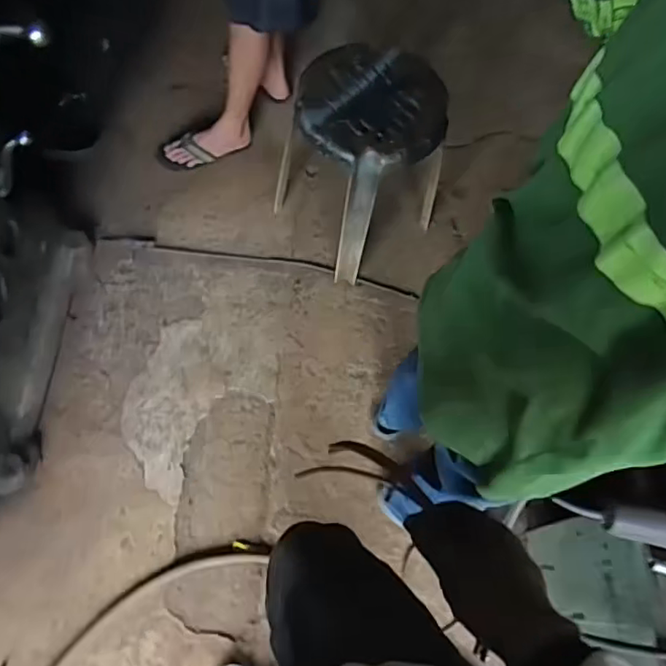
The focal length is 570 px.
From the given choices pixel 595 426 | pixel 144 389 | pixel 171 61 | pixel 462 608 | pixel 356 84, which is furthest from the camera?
pixel 171 61

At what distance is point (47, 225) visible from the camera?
1366 mm

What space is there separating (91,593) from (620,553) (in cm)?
101.8

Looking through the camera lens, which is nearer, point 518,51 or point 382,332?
point 382,332

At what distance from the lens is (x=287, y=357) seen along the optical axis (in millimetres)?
1425

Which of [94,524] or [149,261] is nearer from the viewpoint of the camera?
[94,524]

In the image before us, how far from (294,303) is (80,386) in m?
0.562

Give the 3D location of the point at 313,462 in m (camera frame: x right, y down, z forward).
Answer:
(-0.047, 0.301, 1.327)

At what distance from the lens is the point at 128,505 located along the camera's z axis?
126.7 cm

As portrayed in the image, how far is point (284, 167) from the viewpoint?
4.736 ft

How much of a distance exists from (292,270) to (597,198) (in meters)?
1.136

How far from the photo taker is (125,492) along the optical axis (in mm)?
1278

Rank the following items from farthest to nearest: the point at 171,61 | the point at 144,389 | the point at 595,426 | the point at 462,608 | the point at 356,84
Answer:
the point at 171,61
the point at 144,389
the point at 356,84
the point at 595,426
the point at 462,608

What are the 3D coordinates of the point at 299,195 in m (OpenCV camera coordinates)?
(-0.095, -0.383, 1.582)

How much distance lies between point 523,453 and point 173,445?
3.089ft

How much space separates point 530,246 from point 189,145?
1.293 metres

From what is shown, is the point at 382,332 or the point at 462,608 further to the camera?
the point at 382,332

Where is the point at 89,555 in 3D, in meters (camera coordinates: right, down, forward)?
(-0.526, 0.480, 1.215)

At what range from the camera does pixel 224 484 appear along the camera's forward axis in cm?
130.3

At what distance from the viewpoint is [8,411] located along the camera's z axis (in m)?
1.232

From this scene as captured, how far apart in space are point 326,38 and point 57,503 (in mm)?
1531

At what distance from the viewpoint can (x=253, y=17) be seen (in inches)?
45.50

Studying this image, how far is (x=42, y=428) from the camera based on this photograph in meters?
1.301
